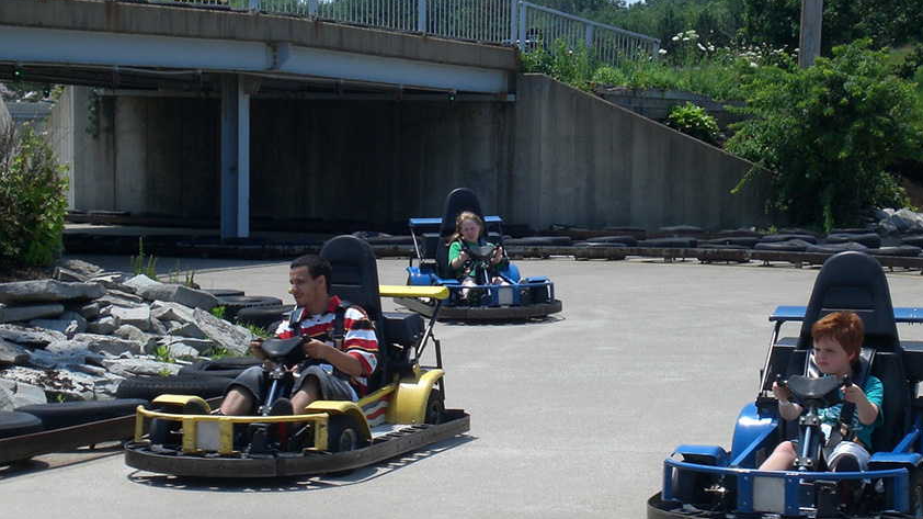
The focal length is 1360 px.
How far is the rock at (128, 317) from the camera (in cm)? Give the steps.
Edge pixels: (109, 312), (150, 312)
Actual size: about 34.3 cm
Size in the image = 150 - 109 = 41 px
Depth = focal length * actual size / size in the image = 1360 * 34.3 / 41 = 1137.8 cm
